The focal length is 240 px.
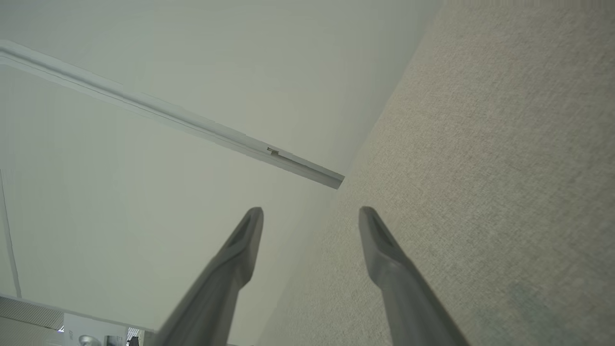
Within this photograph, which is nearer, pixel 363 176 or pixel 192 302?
pixel 192 302

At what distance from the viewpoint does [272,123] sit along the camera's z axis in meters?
0.663

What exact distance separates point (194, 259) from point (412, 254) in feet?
2.938

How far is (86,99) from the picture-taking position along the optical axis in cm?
61.5

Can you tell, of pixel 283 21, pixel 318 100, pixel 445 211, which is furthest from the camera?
pixel 318 100

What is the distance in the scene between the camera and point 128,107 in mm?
633

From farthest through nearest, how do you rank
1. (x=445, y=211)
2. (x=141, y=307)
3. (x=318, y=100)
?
(x=141, y=307) > (x=318, y=100) > (x=445, y=211)

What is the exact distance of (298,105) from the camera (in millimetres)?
641

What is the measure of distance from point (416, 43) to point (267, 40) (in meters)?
0.365

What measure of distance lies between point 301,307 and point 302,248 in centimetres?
51.4

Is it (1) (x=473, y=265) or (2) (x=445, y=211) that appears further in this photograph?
(2) (x=445, y=211)

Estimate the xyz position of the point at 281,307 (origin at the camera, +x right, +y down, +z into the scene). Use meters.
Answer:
(-0.053, 0.236, 0.488)

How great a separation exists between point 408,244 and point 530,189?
9.7cm

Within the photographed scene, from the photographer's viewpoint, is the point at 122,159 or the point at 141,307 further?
the point at 141,307

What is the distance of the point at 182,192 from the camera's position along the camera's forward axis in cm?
76.5

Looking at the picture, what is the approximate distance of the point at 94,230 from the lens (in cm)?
81.9

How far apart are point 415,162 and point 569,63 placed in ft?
0.419

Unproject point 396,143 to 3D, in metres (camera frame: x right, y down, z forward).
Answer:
(0.111, -0.062, 0.296)

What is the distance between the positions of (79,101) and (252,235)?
2.754 feet

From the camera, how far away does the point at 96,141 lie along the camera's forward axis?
0.672 m

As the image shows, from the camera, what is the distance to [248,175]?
748 mm

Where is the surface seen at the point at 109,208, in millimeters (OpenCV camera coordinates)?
(-664, 51, 779)

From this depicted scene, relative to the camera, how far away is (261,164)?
73.3 centimetres
